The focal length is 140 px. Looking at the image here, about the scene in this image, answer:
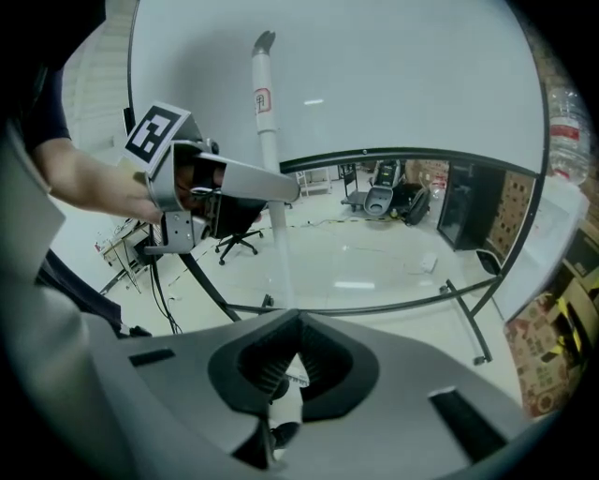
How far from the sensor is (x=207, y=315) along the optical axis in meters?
0.94

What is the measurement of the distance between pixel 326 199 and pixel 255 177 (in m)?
2.67

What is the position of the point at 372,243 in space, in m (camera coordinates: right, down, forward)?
(0.735, 0.062, 1.285)

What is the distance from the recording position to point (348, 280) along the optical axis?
99.0 cm

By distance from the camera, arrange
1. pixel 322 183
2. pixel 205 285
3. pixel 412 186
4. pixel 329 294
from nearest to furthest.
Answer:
pixel 205 285 → pixel 329 294 → pixel 412 186 → pixel 322 183

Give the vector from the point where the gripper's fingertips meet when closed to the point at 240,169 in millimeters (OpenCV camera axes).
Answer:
(-42, -111, 3)

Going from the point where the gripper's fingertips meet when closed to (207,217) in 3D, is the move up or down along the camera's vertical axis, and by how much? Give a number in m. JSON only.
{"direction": "up", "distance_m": 0.074}

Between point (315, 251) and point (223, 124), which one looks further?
point (315, 251)

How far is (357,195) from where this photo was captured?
1.95 metres

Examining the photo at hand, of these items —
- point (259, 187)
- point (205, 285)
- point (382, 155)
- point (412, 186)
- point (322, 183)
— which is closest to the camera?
point (259, 187)

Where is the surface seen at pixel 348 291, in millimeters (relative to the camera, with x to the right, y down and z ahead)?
(359, 377, 913)

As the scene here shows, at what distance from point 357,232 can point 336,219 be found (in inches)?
17.27

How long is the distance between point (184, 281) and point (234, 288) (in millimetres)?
778

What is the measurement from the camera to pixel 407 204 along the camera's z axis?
1473mm

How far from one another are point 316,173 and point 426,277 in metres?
3.29

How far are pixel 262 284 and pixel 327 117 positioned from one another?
46.29 inches

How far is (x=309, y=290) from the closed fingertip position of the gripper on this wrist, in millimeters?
960

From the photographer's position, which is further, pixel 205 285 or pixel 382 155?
pixel 205 285

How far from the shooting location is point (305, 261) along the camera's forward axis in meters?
1.29

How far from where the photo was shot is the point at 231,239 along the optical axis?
1661 mm

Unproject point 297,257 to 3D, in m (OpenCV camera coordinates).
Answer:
(0.001, 0.199, 1.358)

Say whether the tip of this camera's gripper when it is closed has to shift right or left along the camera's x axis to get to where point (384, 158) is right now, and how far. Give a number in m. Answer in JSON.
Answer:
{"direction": "right", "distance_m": 0.142}

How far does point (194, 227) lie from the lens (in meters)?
0.12

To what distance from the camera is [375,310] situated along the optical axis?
0.39m

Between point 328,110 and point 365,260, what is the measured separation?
1166 mm

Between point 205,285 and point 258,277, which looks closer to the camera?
point 205,285

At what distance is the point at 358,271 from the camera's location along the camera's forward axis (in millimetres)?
1039
